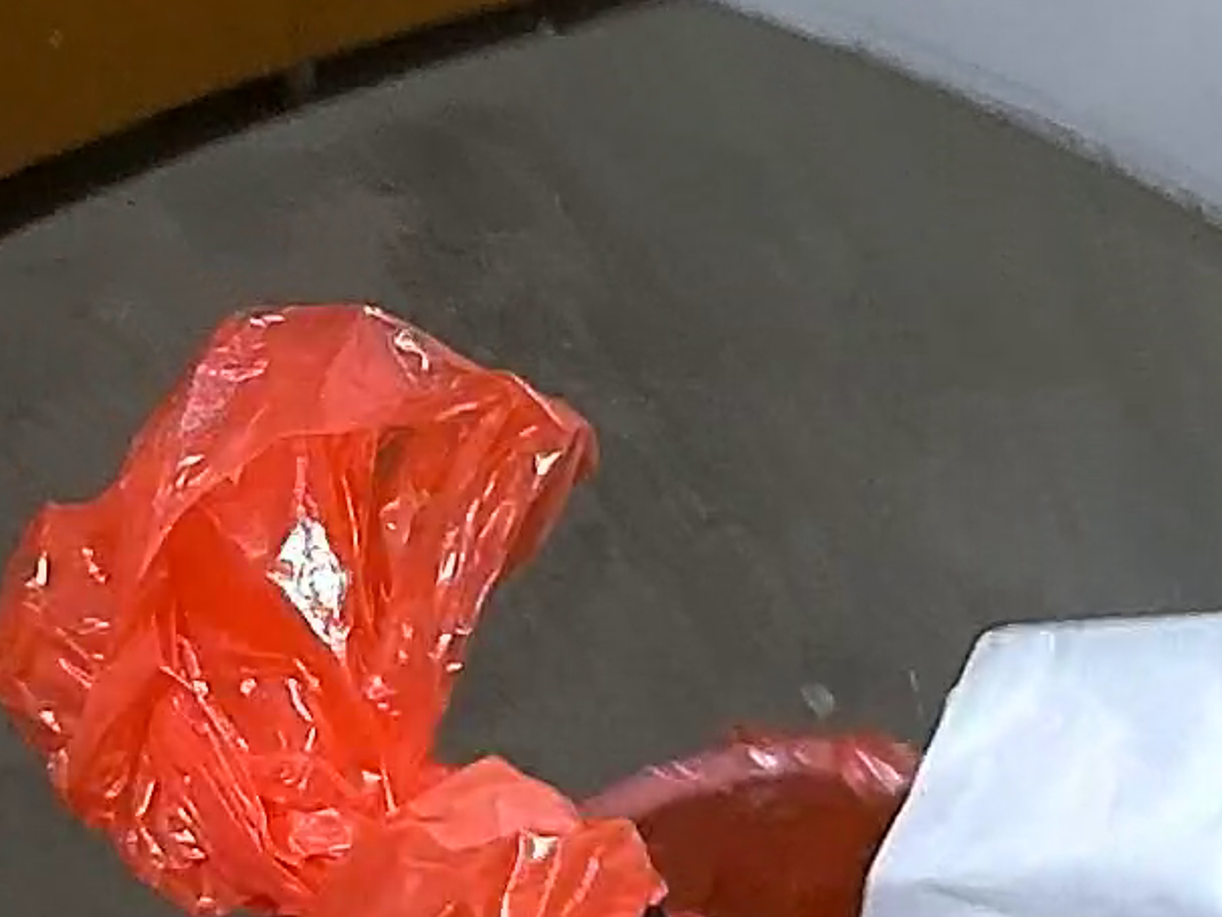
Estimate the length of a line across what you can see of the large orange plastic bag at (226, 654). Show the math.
Physical span ≈ 7.0 cm
Edges: (121, 853), (402, 323)
Span in the image = √((402 − 121)² + (853 − 323)²) = 600 px
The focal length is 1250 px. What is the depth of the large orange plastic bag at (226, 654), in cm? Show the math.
Distance = focal length × physical span / span in the image = 1250 × 7.0 / 600 = 14.6 cm
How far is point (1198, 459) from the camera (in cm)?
98.0
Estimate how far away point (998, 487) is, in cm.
93.9
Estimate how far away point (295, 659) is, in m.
0.134
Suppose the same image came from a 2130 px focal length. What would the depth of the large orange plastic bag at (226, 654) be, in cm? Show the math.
Distance = focal length × physical span / span in the image = 2130 × 7.0 / 600 = 24.9 cm
